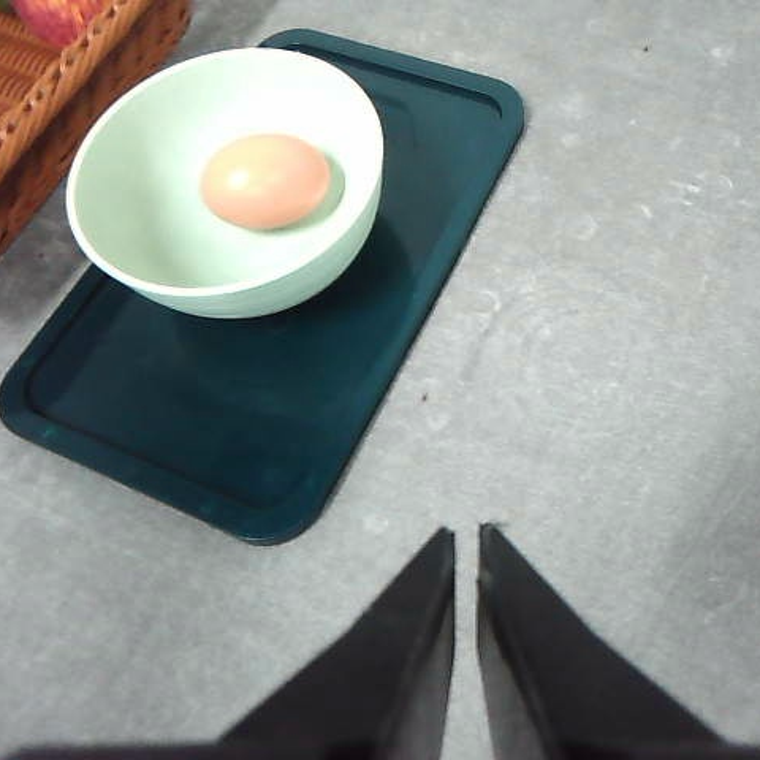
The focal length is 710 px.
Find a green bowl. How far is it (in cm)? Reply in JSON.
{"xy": [152, 262], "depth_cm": 31.8}
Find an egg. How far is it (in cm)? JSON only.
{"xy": [265, 181], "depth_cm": 32.7}
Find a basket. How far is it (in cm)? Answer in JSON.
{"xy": [40, 111], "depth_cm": 31.5}
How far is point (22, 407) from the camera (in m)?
0.323
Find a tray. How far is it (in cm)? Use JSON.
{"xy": [406, 269], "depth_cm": 34.4}
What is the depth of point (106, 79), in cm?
37.2
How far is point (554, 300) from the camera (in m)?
0.336
